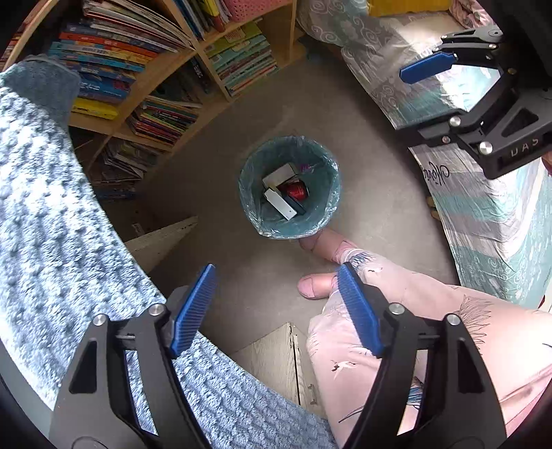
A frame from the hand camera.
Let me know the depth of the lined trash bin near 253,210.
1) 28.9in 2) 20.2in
2
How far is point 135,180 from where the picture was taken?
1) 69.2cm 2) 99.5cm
1
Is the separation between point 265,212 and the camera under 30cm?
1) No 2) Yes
1
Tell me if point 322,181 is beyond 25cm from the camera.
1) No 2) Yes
2
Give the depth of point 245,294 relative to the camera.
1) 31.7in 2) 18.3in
1
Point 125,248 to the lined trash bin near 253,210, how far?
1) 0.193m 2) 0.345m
2
